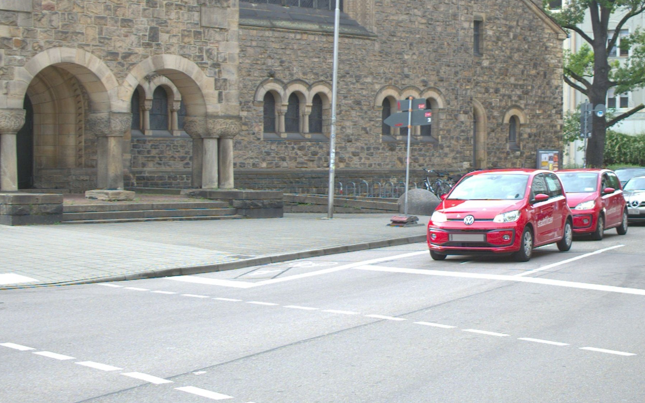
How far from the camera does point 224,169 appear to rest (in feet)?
103

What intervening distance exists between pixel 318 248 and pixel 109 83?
9.48m

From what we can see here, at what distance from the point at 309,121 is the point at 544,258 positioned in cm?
2267

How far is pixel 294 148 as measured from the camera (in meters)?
41.6

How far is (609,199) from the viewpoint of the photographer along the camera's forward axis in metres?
25.1

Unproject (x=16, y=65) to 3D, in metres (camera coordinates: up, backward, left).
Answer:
(3.03, -27.57, 6.83)

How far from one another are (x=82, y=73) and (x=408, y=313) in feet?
76.9

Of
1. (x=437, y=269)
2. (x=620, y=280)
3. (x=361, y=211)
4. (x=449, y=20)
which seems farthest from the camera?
(x=449, y=20)

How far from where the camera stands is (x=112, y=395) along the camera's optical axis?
8.14 metres

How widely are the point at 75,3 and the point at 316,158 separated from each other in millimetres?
15055

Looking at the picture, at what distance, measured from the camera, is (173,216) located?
2849cm

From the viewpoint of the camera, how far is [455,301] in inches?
556

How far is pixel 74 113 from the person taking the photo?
34641mm

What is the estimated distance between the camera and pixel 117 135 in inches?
1172

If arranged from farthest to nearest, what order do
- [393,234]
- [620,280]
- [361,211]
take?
[361,211], [393,234], [620,280]

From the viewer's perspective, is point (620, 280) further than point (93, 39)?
No

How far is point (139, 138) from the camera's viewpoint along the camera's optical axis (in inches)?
1409

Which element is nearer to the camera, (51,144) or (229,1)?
(229,1)

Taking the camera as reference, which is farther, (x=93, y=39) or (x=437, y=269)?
(x=93, y=39)

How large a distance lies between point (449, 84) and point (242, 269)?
28199mm

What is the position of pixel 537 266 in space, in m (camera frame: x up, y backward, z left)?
(-0.99, -18.81, -3.27)

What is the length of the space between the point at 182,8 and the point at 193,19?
428 millimetres

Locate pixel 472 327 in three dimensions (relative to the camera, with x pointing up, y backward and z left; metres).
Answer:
(-1.19, -11.82, -1.43)
